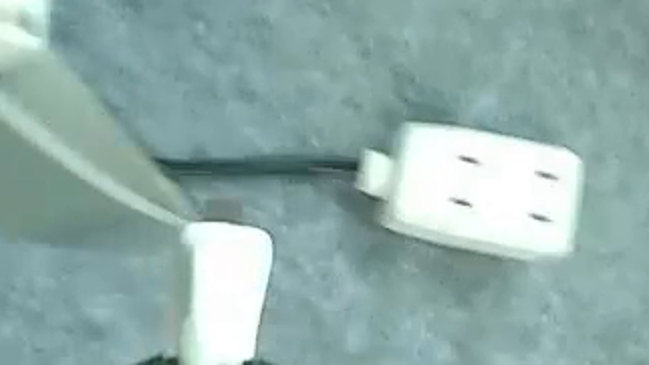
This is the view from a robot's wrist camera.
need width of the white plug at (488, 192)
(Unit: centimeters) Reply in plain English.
About 3.2 centimetres, judging by the image.

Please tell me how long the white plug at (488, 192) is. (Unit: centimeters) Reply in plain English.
5.8 centimetres, roughly.

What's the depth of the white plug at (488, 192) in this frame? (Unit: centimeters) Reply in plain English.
23.7 centimetres, roughly.

